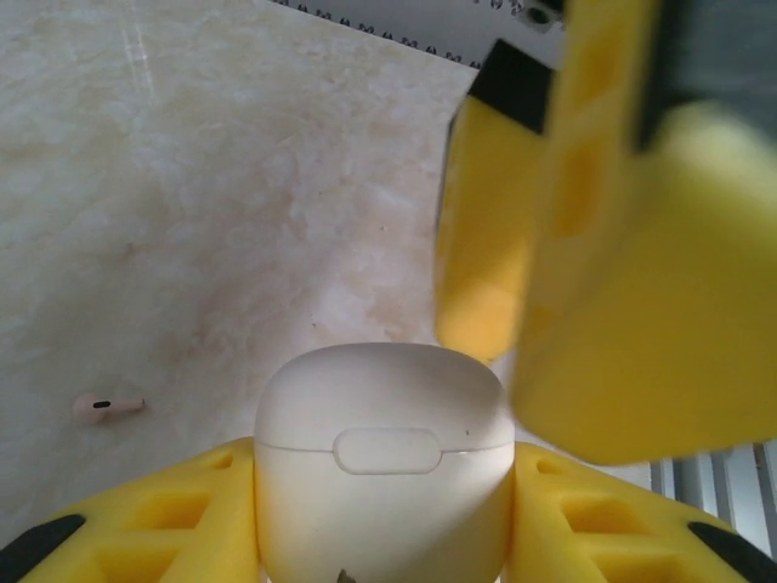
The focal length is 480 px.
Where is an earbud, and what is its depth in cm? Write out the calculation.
Location: (90, 407)
Edge pixels: (73, 408), (141, 408)
Size in the image = 141 − 73 = 68 px
Physical size ≈ 3.5 cm
Depth = focal length × physical size / size in the image = 480 × 3.5 / 68 = 24.7 cm
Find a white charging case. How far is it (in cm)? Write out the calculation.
Location: (386, 448)
Edge pixels: (256, 463), (511, 463)
Size in the image = 511 − 256 = 255 px
Physical size ≈ 4.2 cm
Depth = focal length × physical size / size in the image = 480 × 4.2 / 255 = 7.9 cm
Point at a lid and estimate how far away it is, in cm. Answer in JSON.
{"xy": [430, 391], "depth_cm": 7.8}
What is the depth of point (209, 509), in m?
0.07
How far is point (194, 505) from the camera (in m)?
0.07
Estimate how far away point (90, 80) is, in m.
0.41
